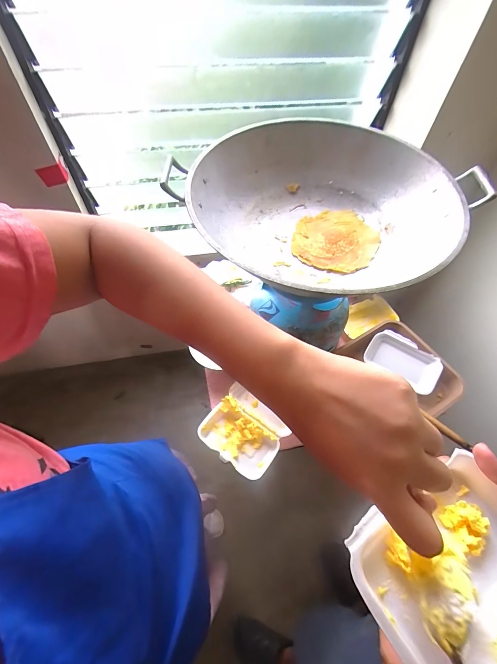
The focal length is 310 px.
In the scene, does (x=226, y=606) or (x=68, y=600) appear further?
(x=226, y=606)

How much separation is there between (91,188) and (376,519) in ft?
3.260

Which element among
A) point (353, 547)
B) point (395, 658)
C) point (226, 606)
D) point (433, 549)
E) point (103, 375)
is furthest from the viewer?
point (103, 375)

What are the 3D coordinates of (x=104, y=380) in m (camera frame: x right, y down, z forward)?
(-0.686, 0.231, 1.457)

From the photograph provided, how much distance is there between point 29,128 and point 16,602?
0.777 metres

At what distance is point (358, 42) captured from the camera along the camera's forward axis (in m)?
1.029

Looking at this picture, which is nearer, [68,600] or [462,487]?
[68,600]

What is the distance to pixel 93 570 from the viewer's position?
21.4 centimetres

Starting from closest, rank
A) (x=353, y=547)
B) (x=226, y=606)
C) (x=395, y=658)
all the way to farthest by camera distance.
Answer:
1. (x=353, y=547)
2. (x=395, y=658)
3. (x=226, y=606)

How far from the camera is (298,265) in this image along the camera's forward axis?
0.581 meters

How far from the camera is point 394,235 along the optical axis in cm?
59.9

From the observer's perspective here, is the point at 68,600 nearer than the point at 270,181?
Yes

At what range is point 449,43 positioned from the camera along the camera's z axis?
0.811 meters

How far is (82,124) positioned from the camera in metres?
0.741

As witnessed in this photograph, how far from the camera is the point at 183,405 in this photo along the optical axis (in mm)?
1441

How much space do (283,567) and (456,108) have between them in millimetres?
1490

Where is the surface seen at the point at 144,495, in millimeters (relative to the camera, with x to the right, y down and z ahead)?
(-145, 226, 422)

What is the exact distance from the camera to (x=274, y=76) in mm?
837

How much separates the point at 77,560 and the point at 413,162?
0.760 meters

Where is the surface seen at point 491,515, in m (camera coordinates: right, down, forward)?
(0.233, 0.175, 0.293)

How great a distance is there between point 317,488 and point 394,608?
1.020 m

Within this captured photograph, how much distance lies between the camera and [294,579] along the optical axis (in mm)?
1060

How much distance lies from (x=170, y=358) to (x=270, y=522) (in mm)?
825
